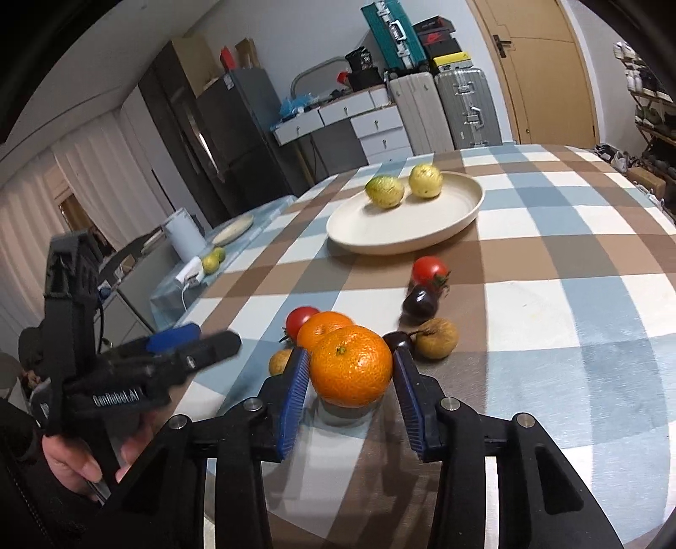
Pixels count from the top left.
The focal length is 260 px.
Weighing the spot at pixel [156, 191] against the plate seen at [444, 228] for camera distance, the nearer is the plate seen at [444, 228].
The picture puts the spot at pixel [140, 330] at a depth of 94cm.
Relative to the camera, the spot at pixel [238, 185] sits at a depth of 221cm.
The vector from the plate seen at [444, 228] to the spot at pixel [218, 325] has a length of 27cm.
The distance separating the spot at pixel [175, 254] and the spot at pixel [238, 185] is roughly 139cm.
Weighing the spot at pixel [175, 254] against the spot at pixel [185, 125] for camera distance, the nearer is the spot at pixel [175, 254].
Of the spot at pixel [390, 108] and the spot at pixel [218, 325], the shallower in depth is the spot at pixel [218, 325].
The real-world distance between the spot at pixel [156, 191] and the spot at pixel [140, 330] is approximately 261cm.
